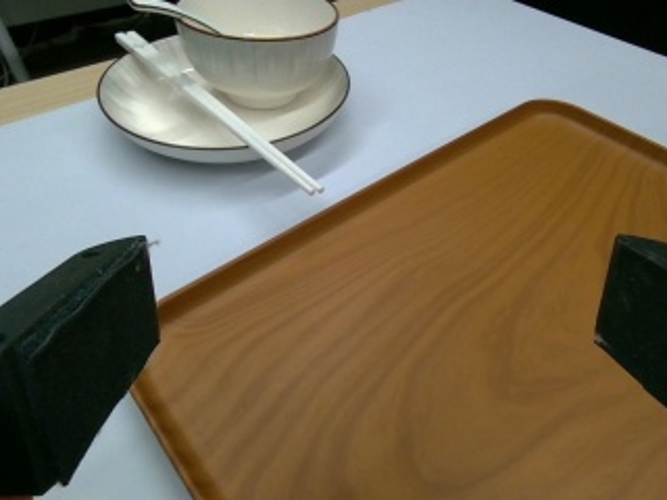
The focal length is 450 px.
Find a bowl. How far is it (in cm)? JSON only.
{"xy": [261, 59], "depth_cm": 29.2}
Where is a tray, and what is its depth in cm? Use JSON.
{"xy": [378, 367], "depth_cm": 21.1}
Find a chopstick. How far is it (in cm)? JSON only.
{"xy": [159, 65], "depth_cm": 32.9}
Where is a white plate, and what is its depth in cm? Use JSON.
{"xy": [163, 121], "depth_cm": 33.3}
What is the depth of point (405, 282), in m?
0.25
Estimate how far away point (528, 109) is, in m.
0.37
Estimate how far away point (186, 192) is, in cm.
28.9
